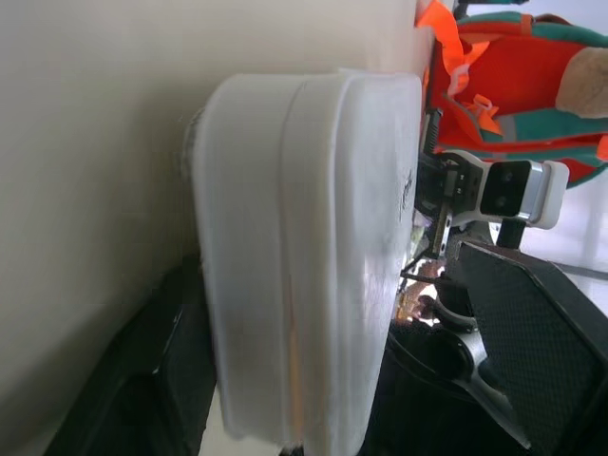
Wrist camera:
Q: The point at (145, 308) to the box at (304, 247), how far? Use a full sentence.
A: The distance separating the point at (145, 308) and the box at (304, 247) is roughly 31 millimetres.
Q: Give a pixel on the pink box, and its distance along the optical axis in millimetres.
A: No pink box in view, so I can't say.
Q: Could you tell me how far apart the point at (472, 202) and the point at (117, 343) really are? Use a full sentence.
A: The estimated distance from the point at (117, 343) to the point at (472, 202) is 308 millimetres.
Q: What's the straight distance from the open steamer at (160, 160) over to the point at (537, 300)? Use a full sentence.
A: I don't see the open steamer anywhere in the frame.
